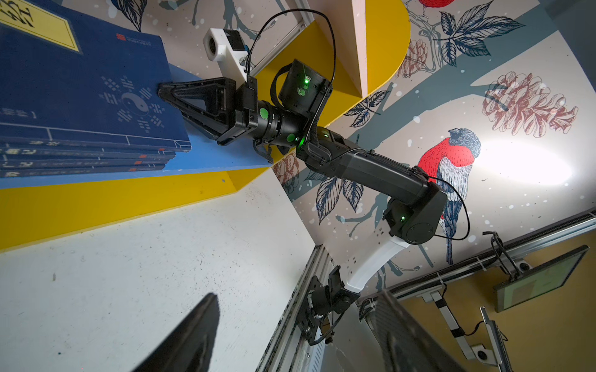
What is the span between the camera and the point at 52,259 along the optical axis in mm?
240

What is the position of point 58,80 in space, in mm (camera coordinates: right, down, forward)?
(-179, -71, 157)

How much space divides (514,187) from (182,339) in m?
0.96

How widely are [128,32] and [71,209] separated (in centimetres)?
21.6

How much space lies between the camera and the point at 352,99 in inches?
17.76

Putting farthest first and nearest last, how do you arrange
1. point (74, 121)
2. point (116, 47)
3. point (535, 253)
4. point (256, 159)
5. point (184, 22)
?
point (535, 253)
point (184, 22)
point (256, 159)
point (116, 47)
point (74, 121)

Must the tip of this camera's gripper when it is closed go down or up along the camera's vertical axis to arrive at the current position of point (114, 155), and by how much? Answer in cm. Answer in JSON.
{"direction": "up", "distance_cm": 7.2}

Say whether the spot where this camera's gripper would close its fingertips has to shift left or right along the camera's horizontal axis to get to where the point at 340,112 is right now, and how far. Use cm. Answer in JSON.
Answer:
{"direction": "right", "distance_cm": 9.6}

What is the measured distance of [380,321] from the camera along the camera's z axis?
90 millimetres

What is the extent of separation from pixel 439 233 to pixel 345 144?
642mm

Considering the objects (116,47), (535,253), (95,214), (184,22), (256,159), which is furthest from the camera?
(535,253)

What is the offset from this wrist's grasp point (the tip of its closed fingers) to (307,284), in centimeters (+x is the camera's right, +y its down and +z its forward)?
(3.4, 24.9, 55.5)

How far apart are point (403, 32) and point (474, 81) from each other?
1.407 ft

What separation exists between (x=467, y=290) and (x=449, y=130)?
549 millimetres

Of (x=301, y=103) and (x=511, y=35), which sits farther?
(x=511, y=35)

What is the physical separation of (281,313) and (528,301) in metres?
0.92

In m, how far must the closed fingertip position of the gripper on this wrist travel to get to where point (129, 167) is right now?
0.21

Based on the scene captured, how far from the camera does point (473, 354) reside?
0.69 meters

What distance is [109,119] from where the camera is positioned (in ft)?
0.59

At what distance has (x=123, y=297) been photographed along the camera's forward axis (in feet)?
0.91

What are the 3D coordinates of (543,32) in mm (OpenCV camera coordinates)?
(690, -391, 586)

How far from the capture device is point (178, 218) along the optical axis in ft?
1.30

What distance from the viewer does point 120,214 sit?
0.31 metres

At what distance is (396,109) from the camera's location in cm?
73.7

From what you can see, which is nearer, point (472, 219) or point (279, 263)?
point (279, 263)

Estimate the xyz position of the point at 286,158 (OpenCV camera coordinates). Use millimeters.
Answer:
(-45, -93, 910)

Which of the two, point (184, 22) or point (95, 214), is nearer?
point (95, 214)
